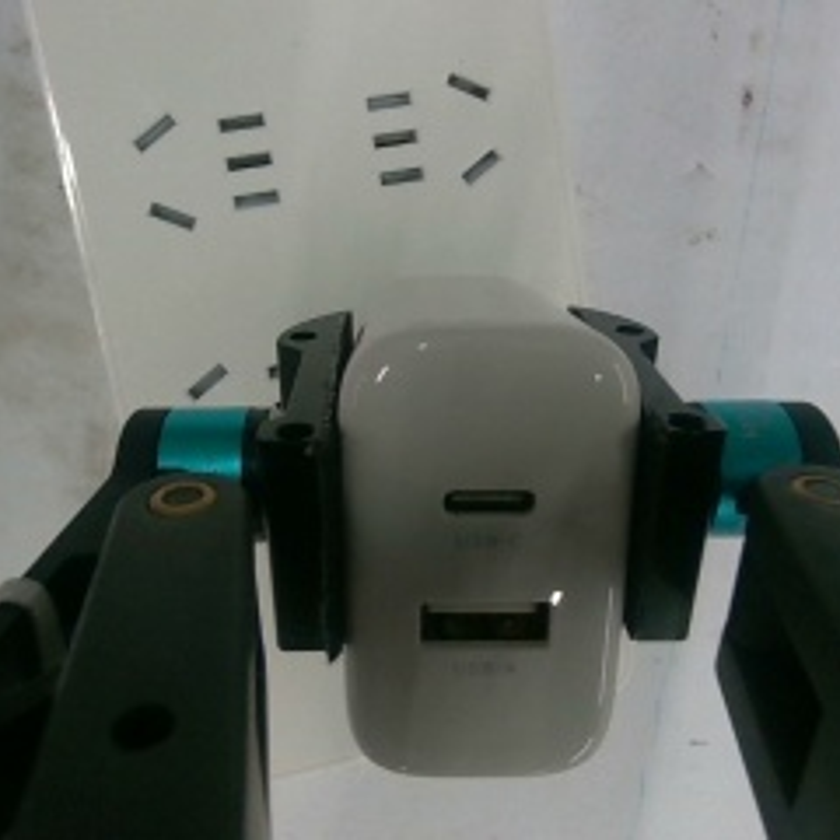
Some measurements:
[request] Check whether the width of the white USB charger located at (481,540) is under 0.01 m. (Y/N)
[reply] N
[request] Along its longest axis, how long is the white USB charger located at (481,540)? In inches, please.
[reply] 2.5 in
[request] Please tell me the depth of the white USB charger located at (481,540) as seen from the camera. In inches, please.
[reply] 3.4 in
